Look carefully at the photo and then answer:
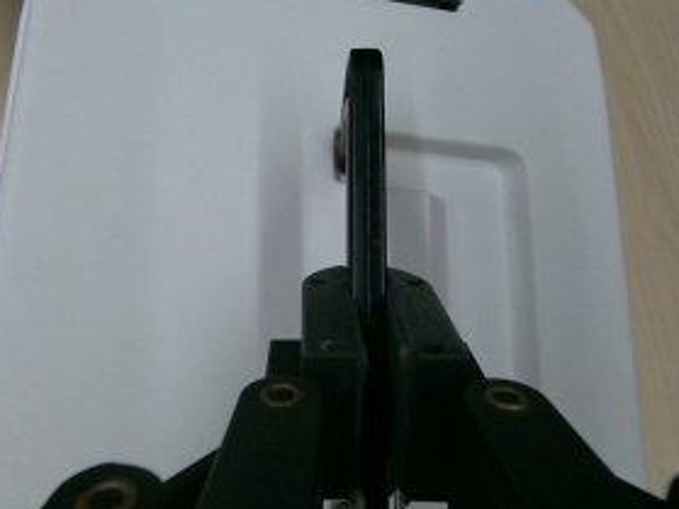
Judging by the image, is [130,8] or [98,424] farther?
[130,8]

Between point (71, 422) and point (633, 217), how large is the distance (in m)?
0.366

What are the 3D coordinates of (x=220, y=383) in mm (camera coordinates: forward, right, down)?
(108, -25, 27)

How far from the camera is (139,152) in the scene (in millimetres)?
120

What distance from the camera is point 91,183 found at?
11.5 cm

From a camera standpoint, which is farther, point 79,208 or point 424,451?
point 79,208

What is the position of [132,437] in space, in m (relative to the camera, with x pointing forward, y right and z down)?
(0.100, -0.040, 0.036)

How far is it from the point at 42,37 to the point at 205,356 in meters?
0.088

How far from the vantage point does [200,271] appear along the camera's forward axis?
0.115 metres

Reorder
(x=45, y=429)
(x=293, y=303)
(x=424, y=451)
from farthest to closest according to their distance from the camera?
(x=293, y=303) > (x=45, y=429) > (x=424, y=451)

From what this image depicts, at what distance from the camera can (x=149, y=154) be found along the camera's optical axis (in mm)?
121

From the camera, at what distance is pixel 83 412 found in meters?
0.099

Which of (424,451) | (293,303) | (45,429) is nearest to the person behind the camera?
(424,451)

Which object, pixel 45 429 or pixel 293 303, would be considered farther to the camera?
pixel 293 303

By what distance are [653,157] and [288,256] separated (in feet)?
1.146

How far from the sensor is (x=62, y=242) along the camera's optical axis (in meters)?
0.110

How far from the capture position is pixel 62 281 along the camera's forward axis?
10.6cm

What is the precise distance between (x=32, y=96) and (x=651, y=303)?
1.182ft

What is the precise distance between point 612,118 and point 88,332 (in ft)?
1.260

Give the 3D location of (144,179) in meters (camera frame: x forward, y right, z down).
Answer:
(0.118, -0.044, -0.017)

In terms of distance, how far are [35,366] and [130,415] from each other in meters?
0.022

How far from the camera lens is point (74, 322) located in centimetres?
10.4

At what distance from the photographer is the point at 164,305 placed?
0.110 meters
